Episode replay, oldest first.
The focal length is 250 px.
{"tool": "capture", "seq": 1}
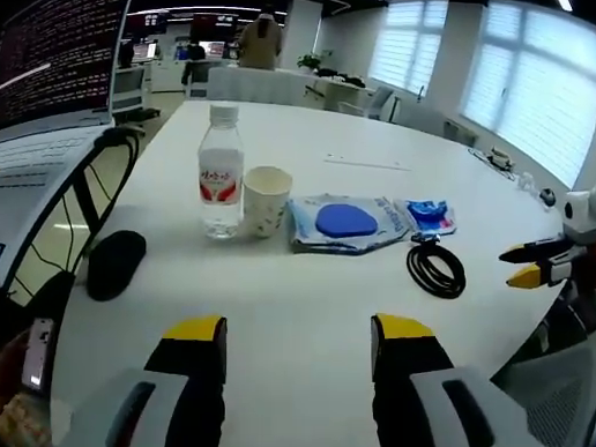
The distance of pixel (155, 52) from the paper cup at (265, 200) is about 3.676 m.
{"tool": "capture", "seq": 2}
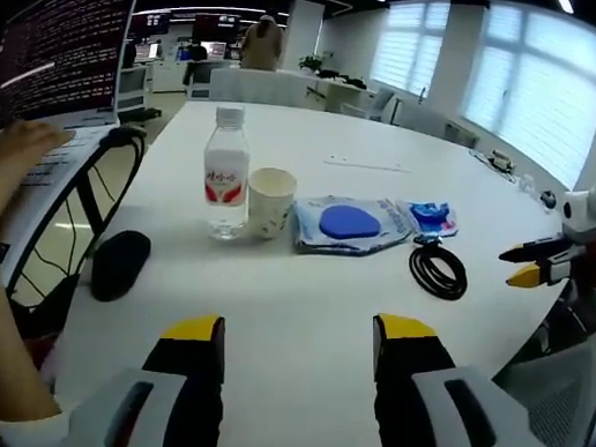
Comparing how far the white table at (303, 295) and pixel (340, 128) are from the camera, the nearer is the white table at (303, 295).
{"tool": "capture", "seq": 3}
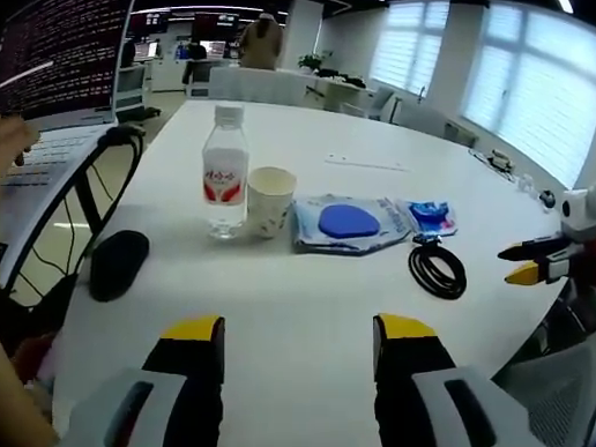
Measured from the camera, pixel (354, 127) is 0.938 m away.
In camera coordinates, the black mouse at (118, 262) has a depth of 0.223 m.
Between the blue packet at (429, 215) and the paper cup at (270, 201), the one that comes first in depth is the paper cup.
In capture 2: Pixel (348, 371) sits 0.209 m from the camera.
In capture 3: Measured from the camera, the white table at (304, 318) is 0.251 m away.
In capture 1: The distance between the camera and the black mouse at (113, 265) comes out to 0.219 m.
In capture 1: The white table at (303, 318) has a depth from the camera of 0.250 m.
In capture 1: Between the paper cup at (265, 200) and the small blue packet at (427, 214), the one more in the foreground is the paper cup.
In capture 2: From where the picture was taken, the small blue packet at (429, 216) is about 0.436 m away.
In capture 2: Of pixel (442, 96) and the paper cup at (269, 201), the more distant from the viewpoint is pixel (442, 96).
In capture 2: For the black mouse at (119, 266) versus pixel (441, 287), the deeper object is pixel (441, 287).
